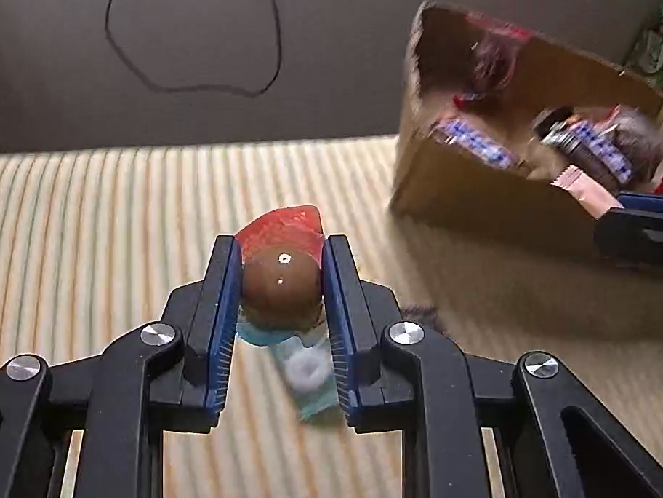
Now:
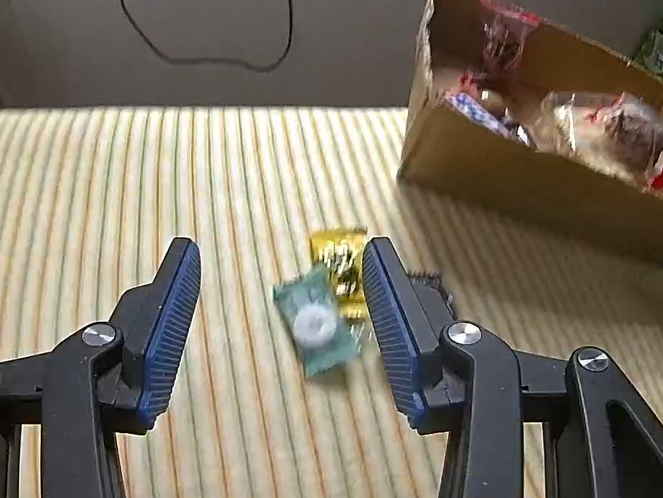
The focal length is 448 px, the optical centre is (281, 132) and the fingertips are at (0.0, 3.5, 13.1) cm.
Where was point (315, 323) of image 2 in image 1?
[308, 367]
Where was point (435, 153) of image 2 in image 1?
[426, 184]
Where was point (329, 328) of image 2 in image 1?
[322, 372]
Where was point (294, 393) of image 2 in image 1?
[290, 437]
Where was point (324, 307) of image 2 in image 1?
[317, 351]
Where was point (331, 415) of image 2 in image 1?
[328, 457]
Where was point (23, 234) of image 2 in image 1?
[15, 280]
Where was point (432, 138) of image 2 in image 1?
[422, 169]
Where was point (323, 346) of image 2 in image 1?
[316, 389]
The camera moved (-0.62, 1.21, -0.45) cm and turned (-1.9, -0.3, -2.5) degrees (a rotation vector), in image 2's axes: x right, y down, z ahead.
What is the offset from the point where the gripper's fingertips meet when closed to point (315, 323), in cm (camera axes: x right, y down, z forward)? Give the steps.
In image 1: (308, 367)
Lens distortion: too large to triangulate
Depth ≈ 17.7 cm
Right of the camera ≈ 1.4 cm
Down from the camera ≈ 8.1 cm
Offset = (right, down, depth) − fingertips = (1.4, 8.1, 17.7) − (0.0, 3.5, 13.1) = (1.4, 4.6, 4.6) cm
Between the fingers? no
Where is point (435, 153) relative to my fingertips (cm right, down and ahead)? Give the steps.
In image 1: (426, 184)
Lens distortion: too large to triangulate
Depth ≈ 23.0 cm
Right of the camera ≈ 8.3 cm
Down from the camera ≈ 1.1 cm
Offset = (right, down, depth) − fingertips = (8.3, 1.1, 23.0) − (0.0, 3.5, 13.1) = (8.3, -2.4, 9.9) cm
Between the fingers? no
